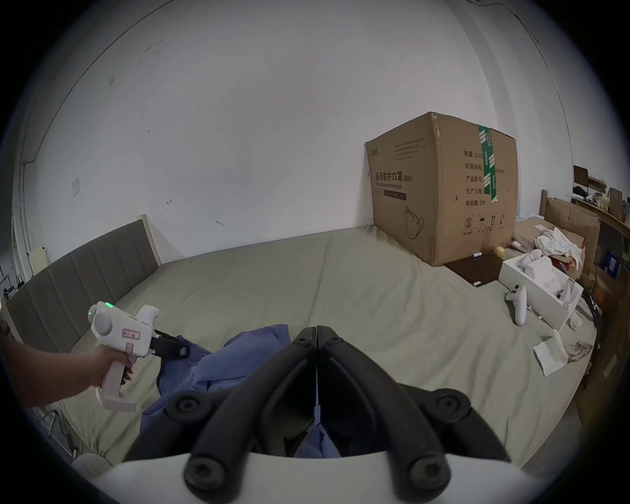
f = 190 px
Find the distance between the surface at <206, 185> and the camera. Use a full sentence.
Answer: The distance between the lens and the surface at <206, 185> is 37 inches.
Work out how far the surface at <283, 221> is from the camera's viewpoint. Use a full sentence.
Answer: Along the camera's viewing axis, the surface at <283, 221> is 42 inches out.
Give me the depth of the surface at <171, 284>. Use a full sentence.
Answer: The estimated depth of the surface at <171, 284> from the camera is 27 inches.
